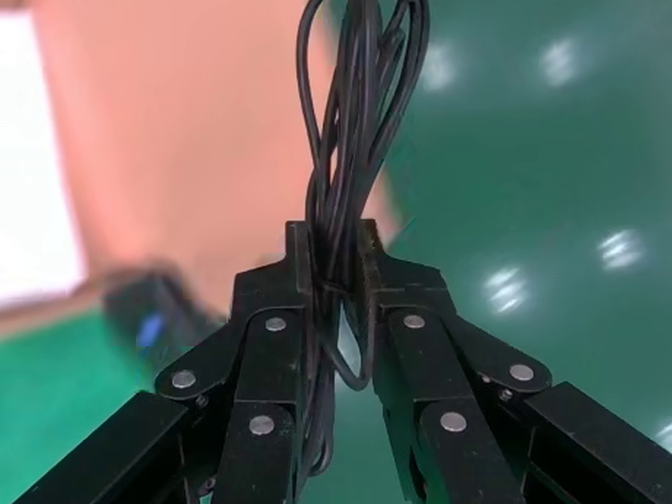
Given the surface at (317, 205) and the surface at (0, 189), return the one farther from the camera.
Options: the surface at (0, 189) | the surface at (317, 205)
the surface at (0, 189)
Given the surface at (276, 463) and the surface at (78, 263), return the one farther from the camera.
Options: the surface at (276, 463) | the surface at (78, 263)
the surface at (78, 263)
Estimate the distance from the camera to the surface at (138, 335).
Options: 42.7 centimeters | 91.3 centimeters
42.7 centimeters
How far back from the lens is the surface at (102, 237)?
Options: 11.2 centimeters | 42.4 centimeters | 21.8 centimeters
42.4 centimeters
